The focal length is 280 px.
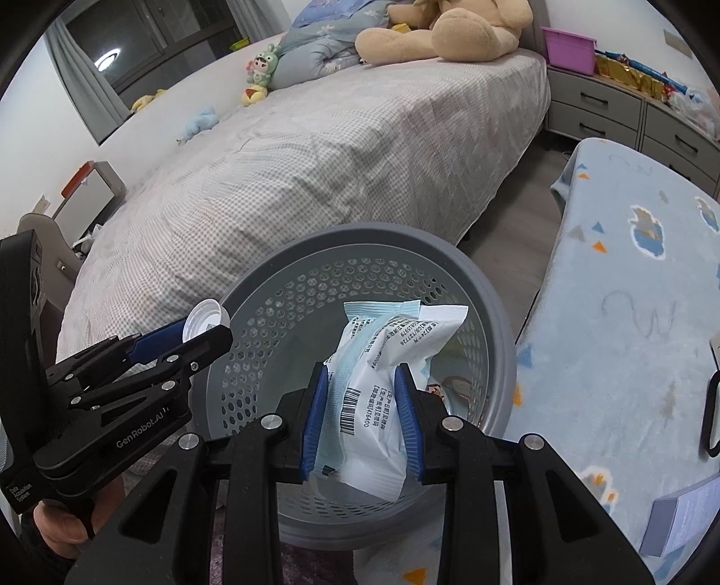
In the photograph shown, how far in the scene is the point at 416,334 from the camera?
12.9 centimetres

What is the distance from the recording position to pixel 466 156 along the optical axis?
51.0cm

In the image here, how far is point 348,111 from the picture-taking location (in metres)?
0.371

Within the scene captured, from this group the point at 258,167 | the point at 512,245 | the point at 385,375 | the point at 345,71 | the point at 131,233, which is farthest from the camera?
the point at 345,71

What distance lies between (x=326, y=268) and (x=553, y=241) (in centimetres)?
76.3

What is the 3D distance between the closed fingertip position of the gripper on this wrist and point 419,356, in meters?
0.029

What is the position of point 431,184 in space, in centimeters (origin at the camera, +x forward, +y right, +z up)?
(46.8, 13.0, 21.6)

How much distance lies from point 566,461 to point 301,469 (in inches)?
6.32

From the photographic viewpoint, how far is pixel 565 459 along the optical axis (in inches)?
4.48

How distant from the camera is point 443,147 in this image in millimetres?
455

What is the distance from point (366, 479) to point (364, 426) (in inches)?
0.92

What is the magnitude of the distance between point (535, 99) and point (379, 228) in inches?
38.11

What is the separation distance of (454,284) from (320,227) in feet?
0.686

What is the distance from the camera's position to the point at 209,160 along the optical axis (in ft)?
1.617

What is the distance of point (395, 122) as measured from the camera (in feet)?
1.195

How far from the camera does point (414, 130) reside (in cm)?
39.6

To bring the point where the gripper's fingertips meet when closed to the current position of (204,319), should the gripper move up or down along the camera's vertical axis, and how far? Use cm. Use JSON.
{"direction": "up", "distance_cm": 2.4}

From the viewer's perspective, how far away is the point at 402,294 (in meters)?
0.287

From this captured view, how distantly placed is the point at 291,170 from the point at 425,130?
0.844 ft

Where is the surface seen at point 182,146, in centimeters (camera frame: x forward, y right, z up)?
(109.7, -97.0, 84.3)

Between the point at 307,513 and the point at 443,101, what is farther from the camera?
the point at 443,101

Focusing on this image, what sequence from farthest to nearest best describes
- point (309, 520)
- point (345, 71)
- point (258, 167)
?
1. point (345, 71)
2. point (258, 167)
3. point (309, 520)

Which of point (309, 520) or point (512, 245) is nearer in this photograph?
point (309, 520)

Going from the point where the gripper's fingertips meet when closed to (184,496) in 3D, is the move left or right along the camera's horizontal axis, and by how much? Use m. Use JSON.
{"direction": "left", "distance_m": 0.042}

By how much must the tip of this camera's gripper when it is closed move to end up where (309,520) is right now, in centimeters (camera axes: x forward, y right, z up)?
(0.3, -3.3, -10.2)

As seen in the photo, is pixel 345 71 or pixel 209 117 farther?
pixel 209 117

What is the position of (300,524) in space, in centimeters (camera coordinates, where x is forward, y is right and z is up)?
(12.2, -3.6, -13.3)
